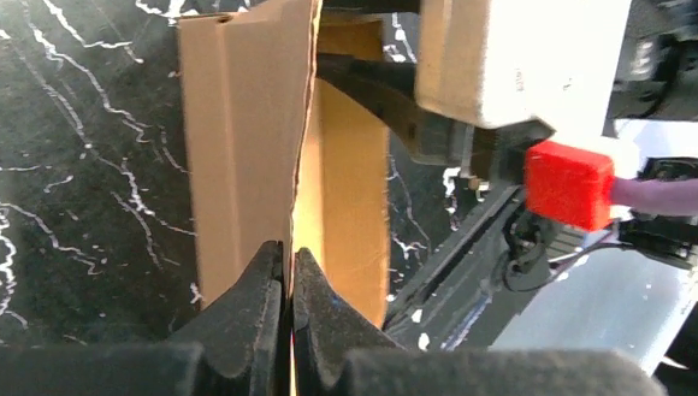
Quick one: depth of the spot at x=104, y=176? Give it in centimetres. Estimated at 24.3 centimetres.
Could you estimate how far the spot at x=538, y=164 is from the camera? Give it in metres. 0.138 metres, roughly.
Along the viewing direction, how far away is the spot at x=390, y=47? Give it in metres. Roughly 0.352 metres from the viewpoint.
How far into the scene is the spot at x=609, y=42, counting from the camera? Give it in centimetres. The depth is 13.9 centimetres.
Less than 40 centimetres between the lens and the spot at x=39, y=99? Yes
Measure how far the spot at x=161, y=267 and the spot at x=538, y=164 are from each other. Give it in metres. I get 0.209 metres.
